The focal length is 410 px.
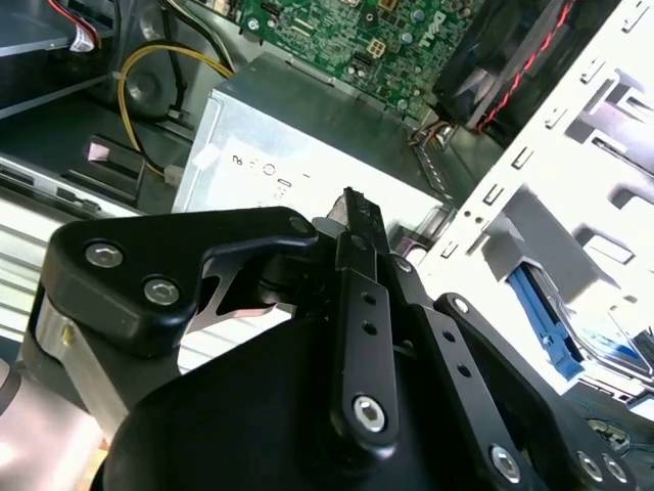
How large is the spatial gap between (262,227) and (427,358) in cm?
5.3

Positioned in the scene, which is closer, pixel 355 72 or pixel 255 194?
pixel 255 194

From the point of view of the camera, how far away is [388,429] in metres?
0.065

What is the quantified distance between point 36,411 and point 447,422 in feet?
1.537

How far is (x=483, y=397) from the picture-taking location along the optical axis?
80 mm

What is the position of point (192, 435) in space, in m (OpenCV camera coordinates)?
(-0.019, 0.028, 0.058)

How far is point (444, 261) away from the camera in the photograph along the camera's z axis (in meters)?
0.225

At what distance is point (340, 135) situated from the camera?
23.0 centimetres

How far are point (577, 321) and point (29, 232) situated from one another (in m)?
0.391

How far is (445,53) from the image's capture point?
0.308 meters

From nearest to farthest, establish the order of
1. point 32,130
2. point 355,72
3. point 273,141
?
1. point 273,141
2. point 32,130
3. point 355,72

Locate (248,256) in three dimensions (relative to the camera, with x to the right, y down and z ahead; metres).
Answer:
(-0.020, 0.004, 0.103)

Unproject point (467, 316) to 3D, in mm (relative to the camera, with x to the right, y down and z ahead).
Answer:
(41, 21, 117)

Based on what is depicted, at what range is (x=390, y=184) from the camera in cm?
21.6

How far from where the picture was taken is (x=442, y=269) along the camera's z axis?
0.227 m

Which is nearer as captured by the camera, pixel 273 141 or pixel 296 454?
pixel 296 454

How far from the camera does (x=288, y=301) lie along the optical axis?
4.55 inches

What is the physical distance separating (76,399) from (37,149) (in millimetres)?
227

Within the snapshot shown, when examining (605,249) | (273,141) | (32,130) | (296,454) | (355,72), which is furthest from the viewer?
(605,249)

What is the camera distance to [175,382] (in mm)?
66

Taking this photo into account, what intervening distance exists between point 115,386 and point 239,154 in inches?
6.26

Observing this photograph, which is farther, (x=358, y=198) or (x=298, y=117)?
(x=298, y=117)

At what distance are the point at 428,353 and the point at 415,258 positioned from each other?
0.455ft
